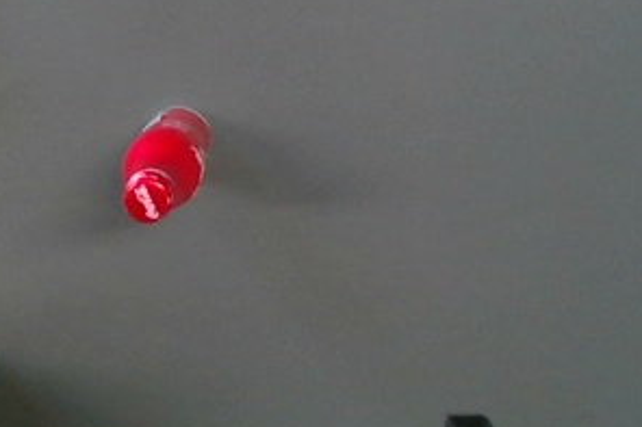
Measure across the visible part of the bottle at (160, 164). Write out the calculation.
True size ≈ 4.9 cm
Endpoints: (127, 157), (203, 175)
Size in the image = √((203 - 127)² + (175 - 157)²) = 78 px
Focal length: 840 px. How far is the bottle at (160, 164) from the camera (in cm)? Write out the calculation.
Depth = focal length · true size / size in the image = 840 · 4.9 / 78 = 52.8 cm
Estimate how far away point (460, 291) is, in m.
0.654
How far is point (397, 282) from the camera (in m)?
0.654
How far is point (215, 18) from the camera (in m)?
0.628
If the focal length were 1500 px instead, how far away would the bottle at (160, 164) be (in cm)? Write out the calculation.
Depth = focal length · true size / size in the image = 1500 · 4.9 / 78 = 94.2 cm
